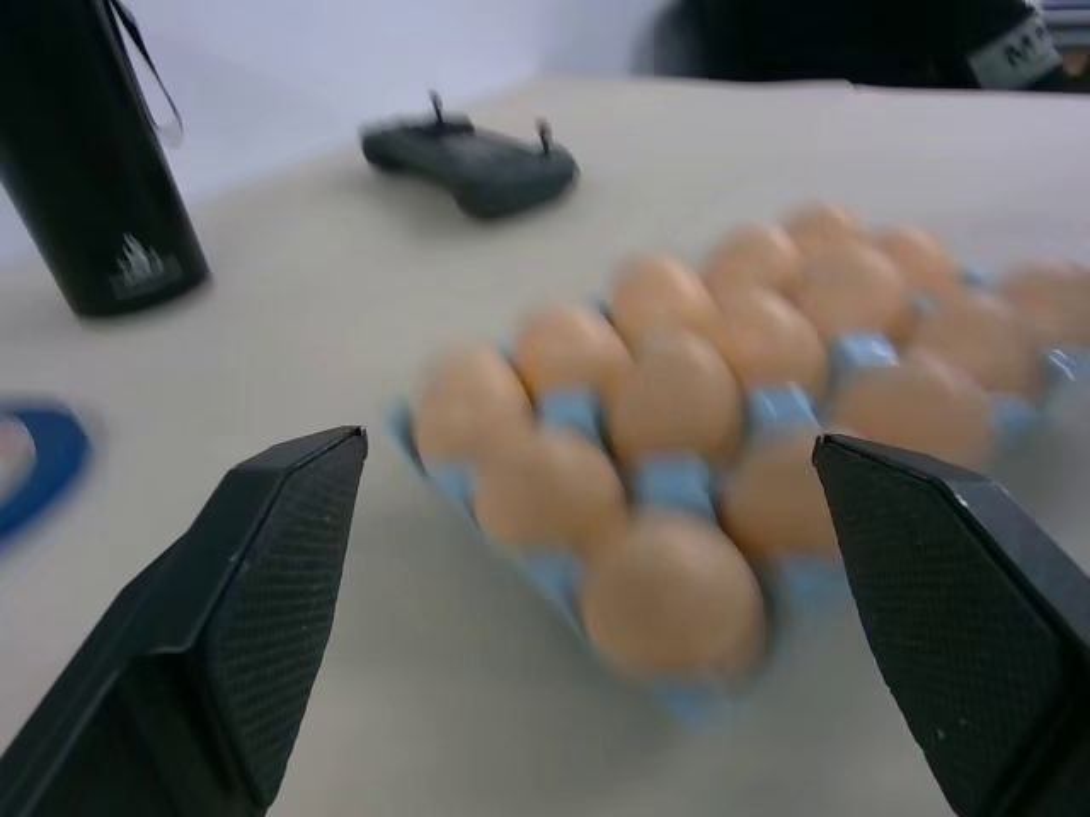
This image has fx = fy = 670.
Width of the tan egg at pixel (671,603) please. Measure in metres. about 0.040 metres
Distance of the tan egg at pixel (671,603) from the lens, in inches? about 5.6 inches
